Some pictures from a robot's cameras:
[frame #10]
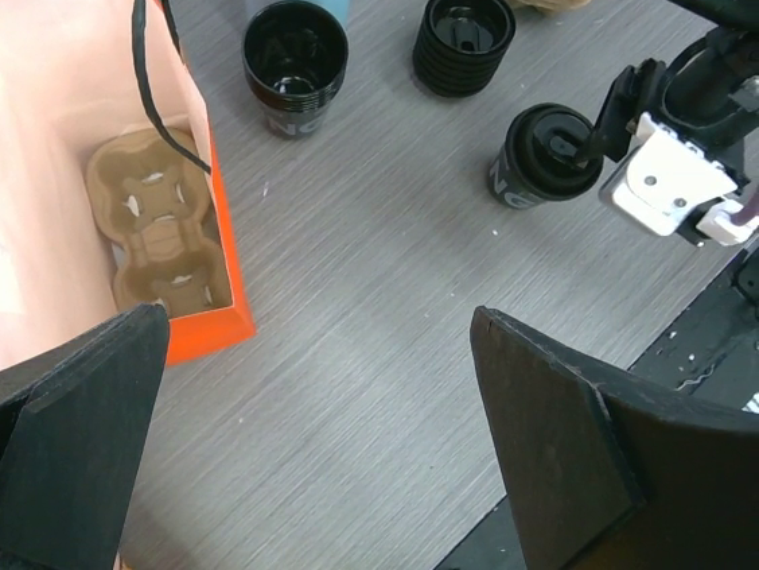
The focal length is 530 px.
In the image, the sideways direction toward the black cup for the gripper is right.
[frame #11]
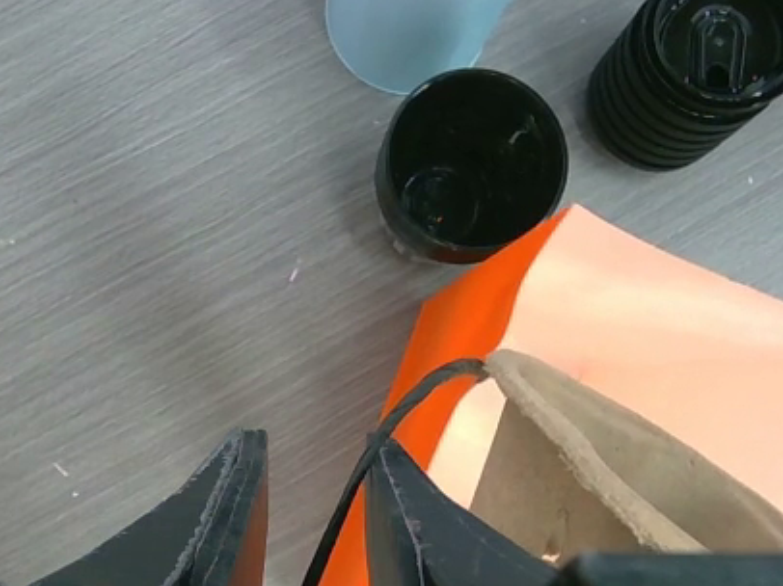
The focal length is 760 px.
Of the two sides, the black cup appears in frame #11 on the right.
